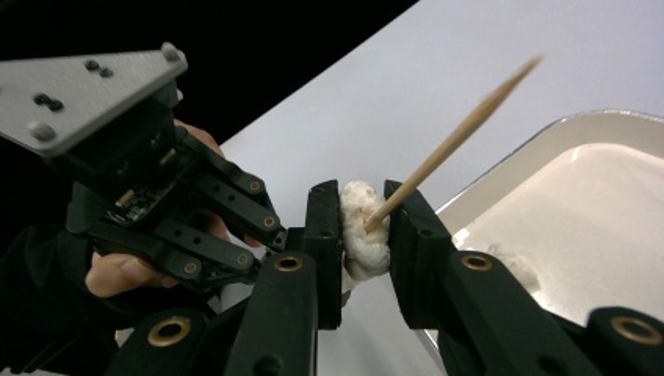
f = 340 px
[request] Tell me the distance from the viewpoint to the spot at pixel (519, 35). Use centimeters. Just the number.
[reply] 29.5
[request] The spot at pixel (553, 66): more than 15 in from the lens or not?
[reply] no
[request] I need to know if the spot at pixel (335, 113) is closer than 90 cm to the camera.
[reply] yes
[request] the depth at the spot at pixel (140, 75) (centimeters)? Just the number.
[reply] 12.4
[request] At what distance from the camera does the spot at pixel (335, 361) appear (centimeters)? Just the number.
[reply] 18.4
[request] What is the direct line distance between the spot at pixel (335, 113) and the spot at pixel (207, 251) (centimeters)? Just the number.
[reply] 25.7
